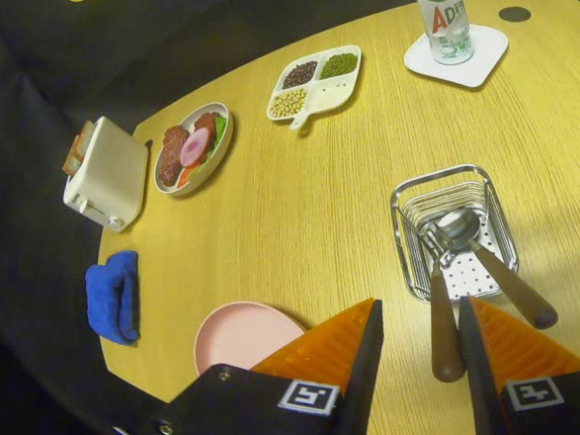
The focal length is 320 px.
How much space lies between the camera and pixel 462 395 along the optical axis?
21.1 cm

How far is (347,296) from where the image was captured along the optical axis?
0.316 metres

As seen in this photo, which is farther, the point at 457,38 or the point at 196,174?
the point at 196,174

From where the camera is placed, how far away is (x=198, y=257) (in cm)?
46.5

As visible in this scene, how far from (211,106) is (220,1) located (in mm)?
250

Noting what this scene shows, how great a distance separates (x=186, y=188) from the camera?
51.3cm

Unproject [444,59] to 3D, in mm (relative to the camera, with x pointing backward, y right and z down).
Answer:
(-343, 193, -246)

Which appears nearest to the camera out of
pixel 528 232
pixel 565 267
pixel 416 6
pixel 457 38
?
pixel 565 267

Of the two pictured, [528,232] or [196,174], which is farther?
[196,174]

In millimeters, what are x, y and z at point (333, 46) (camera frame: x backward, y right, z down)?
(-519, 56, -362)

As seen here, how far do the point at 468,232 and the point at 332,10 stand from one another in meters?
0.559

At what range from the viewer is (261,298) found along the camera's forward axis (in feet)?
1.231

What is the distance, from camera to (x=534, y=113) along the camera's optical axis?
0.258 metres

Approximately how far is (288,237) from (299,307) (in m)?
0.098

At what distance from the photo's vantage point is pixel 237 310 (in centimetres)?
36.2

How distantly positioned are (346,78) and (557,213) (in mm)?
367

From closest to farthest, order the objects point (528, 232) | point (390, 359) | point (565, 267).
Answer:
point (565, 267)
point (528, 232)
point (390, 359)

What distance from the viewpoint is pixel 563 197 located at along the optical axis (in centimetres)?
21.6

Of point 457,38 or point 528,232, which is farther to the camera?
point 457,38

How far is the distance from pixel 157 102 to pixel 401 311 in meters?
0.832

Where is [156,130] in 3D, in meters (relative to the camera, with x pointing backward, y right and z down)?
(-0.754, -0.372, -0.223)

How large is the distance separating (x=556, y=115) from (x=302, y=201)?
0.329 m

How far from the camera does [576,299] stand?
0.179m
